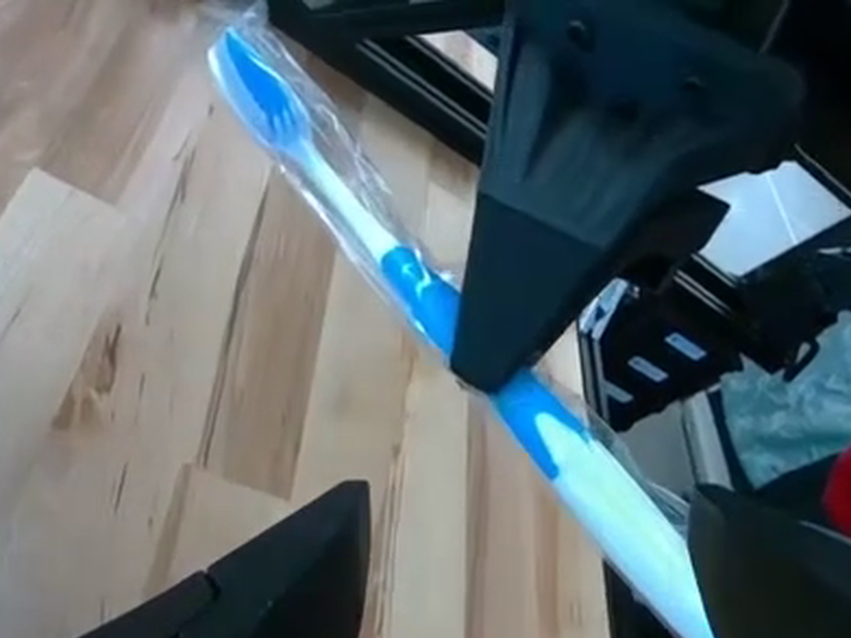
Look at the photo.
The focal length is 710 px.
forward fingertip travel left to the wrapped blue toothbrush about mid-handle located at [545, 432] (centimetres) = 3.7
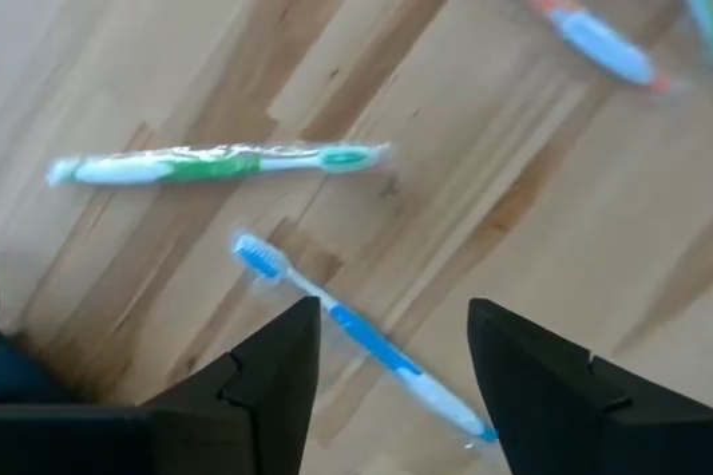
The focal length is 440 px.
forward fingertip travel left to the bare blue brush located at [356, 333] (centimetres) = 11.7
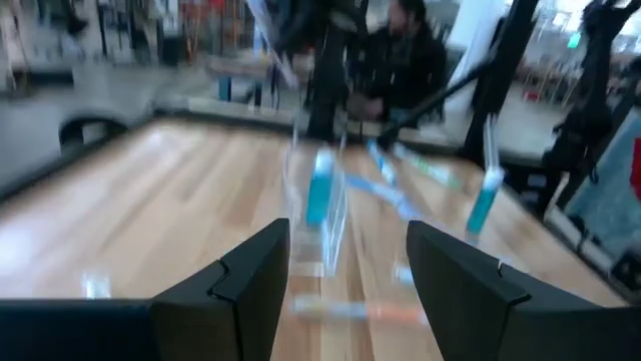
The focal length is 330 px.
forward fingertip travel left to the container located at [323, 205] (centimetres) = 28.5
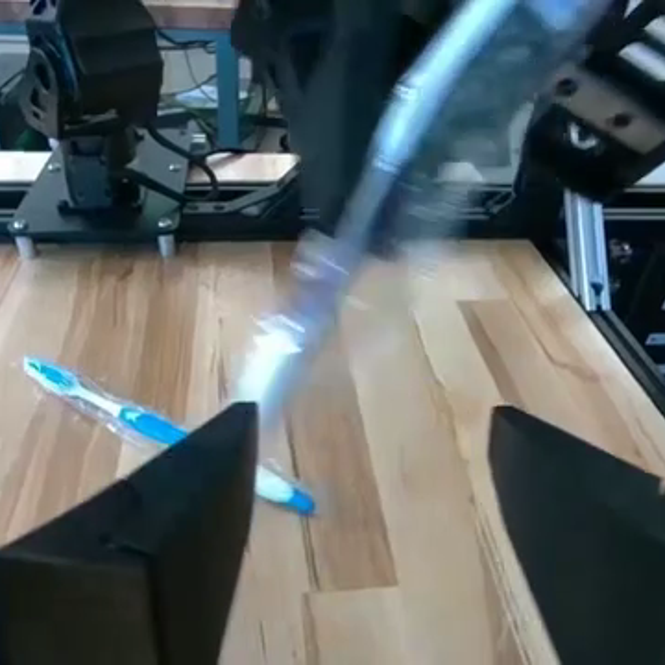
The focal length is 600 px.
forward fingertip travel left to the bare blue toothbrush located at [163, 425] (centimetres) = 18.9
